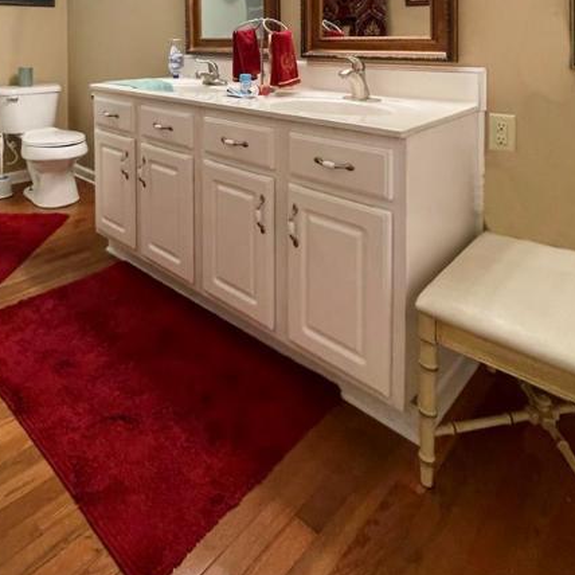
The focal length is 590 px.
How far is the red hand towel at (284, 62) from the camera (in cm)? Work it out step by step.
Opposite edges: (283, 29), (284, 87)
True size ≈ 23.1 cm
Size in the image = √((284 − 283)² + (87 − 29)²) = 58 px
Depth = focal length × true size ÷ size in the image = 590 × 23.1 ÷ 58 = 235.0 cm
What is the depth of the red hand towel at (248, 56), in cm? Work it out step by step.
Opposite edges: (252, 25), (252, 78)
True size ≈ 22.2 cm
Size in the image = 78 − 25 = 53 px
Depth = focal length × true size ÷ size in the image = 590 × 22.2 ÷ 53 = 247.1 cm
